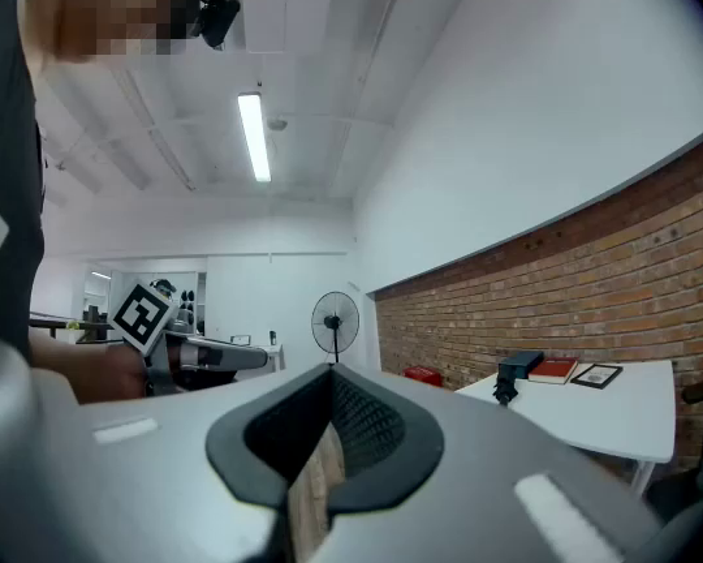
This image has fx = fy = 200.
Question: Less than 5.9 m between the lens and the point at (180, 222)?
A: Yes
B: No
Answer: A

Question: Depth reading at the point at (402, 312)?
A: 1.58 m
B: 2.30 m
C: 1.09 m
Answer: B

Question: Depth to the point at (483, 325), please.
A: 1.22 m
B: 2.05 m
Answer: A

